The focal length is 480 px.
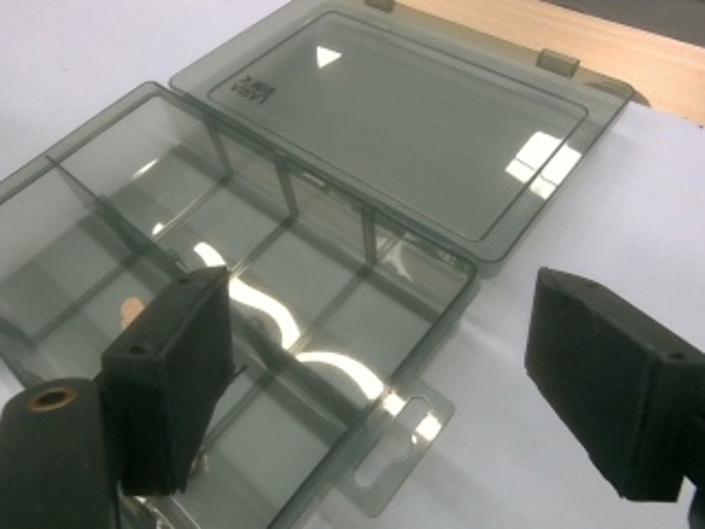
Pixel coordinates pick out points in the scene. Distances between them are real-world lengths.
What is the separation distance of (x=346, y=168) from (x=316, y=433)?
0.448ft

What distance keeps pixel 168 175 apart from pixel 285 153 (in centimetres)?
9.0

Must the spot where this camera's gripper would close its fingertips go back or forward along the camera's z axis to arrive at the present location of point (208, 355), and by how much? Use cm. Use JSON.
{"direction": "back", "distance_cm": 3.1}

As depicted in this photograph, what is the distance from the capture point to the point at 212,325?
0.278 feet

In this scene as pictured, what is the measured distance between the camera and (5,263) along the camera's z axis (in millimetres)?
226

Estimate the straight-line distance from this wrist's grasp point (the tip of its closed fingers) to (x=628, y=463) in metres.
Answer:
0.058

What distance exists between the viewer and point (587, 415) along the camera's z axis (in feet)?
0.265

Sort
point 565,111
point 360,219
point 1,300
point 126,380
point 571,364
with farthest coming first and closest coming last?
point 565,111 > point 1,300 > point 360,219 > point 571,364 > point 126,380

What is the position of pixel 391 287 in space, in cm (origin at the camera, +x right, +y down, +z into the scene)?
(1.7, 1.0, 20.9)

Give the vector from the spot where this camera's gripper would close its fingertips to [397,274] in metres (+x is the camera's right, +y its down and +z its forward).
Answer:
(0.015, -0.004, 0.097)

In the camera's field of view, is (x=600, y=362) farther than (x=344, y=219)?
No

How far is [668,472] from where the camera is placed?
72 millimetres

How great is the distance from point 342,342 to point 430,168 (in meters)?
0.107

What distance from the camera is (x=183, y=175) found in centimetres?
25.8

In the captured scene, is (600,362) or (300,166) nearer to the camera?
(600,362)

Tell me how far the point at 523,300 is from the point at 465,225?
0.044m

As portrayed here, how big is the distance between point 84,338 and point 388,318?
0.444 ft

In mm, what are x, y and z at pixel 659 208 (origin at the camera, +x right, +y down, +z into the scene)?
(143, -26, 226)

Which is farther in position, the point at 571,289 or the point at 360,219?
the point at 360,219

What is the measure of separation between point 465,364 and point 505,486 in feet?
0.149

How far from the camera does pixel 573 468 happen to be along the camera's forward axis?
0.557 ft

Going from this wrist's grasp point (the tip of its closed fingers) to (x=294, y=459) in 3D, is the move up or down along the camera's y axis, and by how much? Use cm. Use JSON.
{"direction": "down", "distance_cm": 6.2}

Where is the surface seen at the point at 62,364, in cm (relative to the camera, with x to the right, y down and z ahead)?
(-12.6, 4.4, 20.3)

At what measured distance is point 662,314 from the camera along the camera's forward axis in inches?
7.81

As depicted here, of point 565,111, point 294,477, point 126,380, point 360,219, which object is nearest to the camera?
point 126,380

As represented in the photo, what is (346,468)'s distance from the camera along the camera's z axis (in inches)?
5.79

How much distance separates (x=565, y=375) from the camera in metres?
0.087
